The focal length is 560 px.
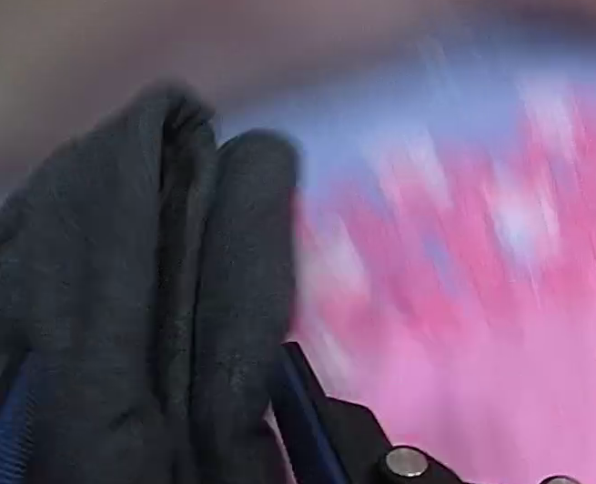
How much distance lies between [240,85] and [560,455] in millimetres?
253

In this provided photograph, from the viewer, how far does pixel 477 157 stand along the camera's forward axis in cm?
33.1

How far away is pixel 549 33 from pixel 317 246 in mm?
228

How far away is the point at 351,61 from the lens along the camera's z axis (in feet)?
1.08

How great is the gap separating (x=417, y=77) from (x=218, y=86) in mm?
145

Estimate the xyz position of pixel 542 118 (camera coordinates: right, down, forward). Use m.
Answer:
(0.168, -0.077, 0.342)

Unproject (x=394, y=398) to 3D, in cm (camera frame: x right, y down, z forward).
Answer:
(4.3, 6.5, 22.9)

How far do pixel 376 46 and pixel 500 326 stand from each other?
0.18m

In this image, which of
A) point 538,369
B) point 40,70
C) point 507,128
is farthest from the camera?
point 507,128

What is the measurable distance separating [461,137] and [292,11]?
0.14 m

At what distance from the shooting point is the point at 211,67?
0.965ft

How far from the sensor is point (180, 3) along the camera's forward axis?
0.25 meters

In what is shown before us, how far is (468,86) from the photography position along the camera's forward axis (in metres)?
0.38

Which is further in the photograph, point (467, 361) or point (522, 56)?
point (522, 56)

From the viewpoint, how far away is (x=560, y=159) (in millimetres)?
311

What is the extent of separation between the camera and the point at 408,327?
0.837 ft

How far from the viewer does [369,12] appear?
30.3cm

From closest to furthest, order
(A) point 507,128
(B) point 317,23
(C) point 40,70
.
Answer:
(C) point 40,70, (B) point 317,23, (A) point 507,128

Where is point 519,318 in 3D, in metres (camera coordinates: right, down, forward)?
(0.104, 0.035, 0.243)

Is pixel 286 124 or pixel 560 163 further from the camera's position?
pixel 286 124

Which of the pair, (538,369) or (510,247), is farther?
(510,247)

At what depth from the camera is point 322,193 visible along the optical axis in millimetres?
341

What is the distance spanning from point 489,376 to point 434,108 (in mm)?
214
